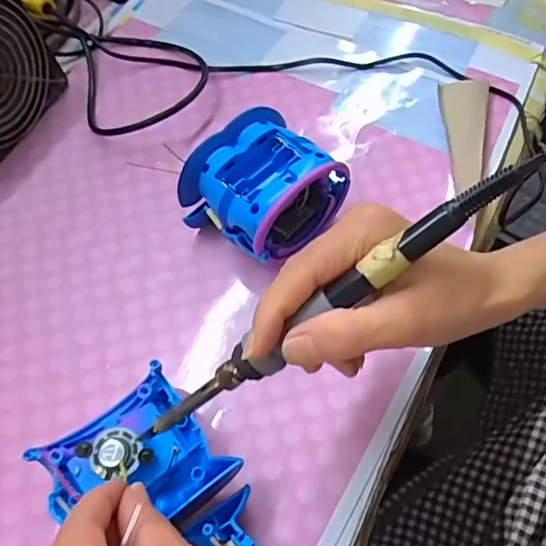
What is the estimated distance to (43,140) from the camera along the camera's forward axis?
0.471m

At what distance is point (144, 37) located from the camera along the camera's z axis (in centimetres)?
51.5

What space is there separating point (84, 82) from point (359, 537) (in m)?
0.427

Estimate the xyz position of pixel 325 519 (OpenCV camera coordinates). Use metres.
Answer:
(0.031, 0.135, 0.292)

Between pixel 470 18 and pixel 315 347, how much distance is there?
400 millimetres

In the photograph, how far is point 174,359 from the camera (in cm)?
35.4

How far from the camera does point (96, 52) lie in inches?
19.77

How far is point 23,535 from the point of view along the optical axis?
31.8 centimetres

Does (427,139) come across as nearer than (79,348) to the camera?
No

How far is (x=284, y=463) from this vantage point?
0.311m

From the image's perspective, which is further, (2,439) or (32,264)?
(32,264)

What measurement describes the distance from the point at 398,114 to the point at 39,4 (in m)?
0.338

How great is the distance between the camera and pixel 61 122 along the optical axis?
0.478m

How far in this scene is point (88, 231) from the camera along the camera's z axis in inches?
16.42

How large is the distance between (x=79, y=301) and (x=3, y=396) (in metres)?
0.074

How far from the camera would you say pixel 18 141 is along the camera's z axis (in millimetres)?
472

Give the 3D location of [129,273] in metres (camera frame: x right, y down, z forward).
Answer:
(-0.096, 0.000, 0.394)

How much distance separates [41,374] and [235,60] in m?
0.299

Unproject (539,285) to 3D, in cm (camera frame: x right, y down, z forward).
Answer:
(13.4, 0.6, 25.3)

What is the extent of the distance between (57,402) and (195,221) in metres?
0.144
